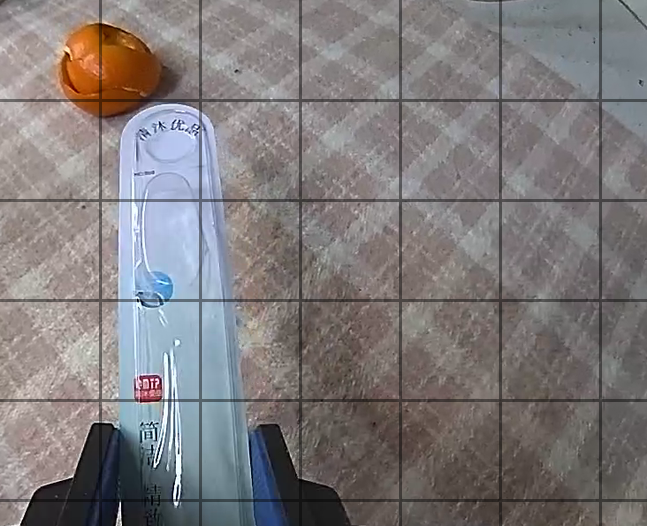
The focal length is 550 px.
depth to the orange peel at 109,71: 0.22m.
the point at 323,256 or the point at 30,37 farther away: The point at 30,37.
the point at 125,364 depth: 0.12m.
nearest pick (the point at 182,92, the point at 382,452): The point at 382,452.
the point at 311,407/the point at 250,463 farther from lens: The point at 311,407.
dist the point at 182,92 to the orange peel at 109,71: 0.04m.
